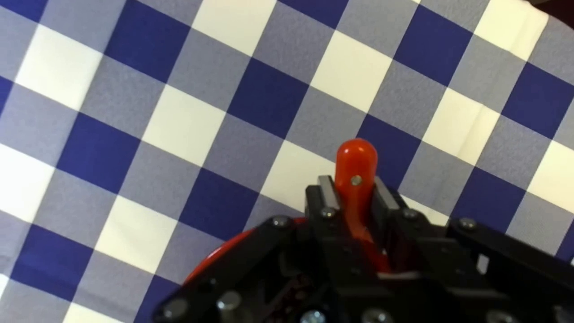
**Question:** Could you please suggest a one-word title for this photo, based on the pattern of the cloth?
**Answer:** Checkered

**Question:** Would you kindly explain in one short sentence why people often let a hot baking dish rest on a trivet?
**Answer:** A trivet keeps the heat from damaging the surface underneath.

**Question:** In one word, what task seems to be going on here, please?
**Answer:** Grasping

**Question:** Do you think the point @ (357, 159) or pixel (277, 135) is closer to the camera?
**Answer:** the point @ (357, 159)

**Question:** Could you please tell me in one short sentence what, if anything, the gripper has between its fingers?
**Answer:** It has a smooth red object with a rounded end and a small round spot between its fingers.

